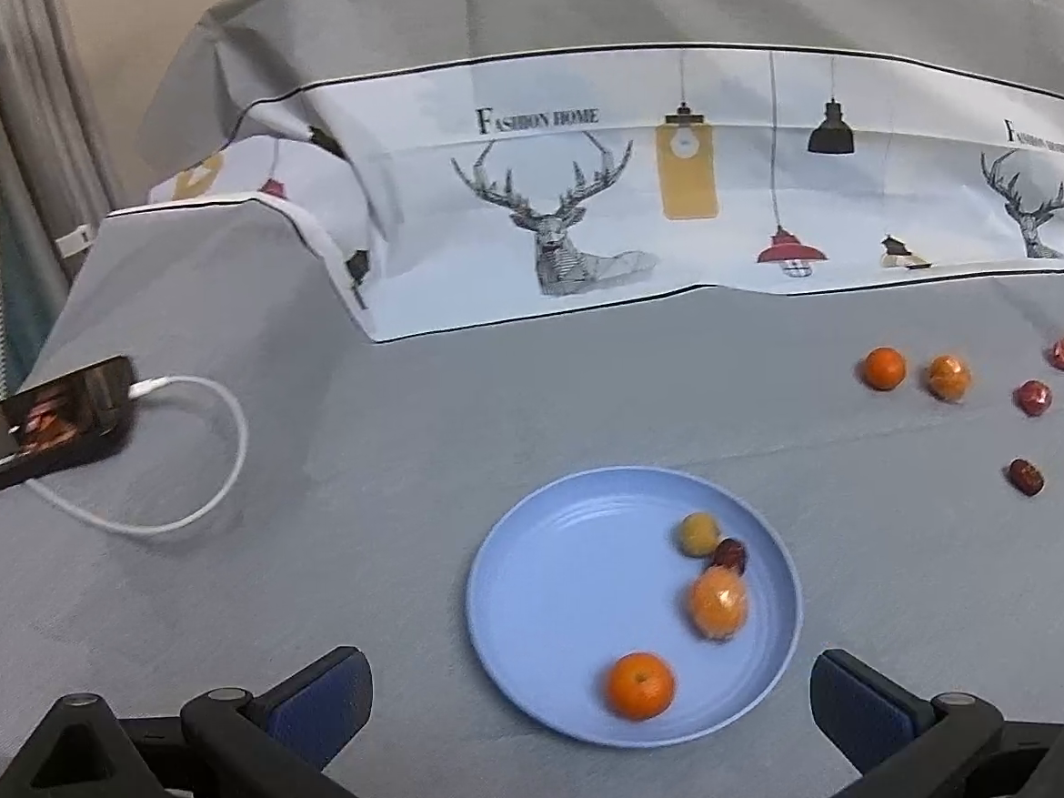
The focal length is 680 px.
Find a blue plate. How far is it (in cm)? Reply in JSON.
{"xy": [560, 575], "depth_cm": 42.4}
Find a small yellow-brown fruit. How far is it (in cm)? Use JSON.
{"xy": [697, 536], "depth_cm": 42.8}
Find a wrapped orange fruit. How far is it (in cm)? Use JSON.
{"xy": [717, 601], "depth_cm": 38.4}
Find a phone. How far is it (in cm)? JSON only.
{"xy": [32, 429], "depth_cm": 28.3}
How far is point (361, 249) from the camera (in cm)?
60.6
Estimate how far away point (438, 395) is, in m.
0.549
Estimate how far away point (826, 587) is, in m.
0.418
